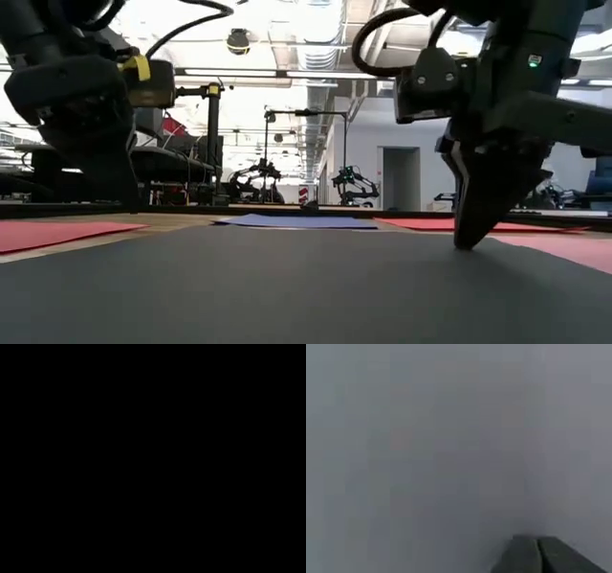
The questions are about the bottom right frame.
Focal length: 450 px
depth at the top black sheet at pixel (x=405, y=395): 0.099 meters
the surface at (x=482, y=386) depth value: 0.098 meters
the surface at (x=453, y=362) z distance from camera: 0.098 meters
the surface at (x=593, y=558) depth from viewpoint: 0.100 meters
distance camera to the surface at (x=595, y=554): 0.100 meters
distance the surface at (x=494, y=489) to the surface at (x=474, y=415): 0.017 meters
